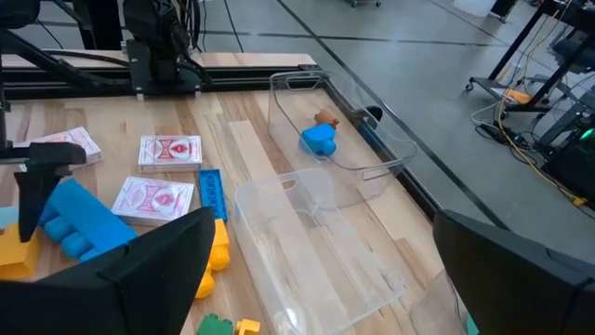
how far ahead along the gripper direction is the blue brick located at 209,176
I need it in metres. Return JSON.
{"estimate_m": 0.34}
Where is the small blue toy located at 81,224 relative to my fingertips, in my own frame? I need it in metres. Return JSON. Positive means right and up and forward.
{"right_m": -0.26, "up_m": -0.13, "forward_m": 0.21}
L/R offset to the red-and-white card pack located at 153,200 from the tips? I need it in metres. Return JSON. Count right as positive.
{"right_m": -0.20}
In order to align with the blue brick located at 209,176, should the arm translate left or right? Return JSON.
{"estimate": "left"}
I'd like the distance from the camera to the red-and-white card pack located at 153,200. I need it in metres. Return JSON.
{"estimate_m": 0.41}
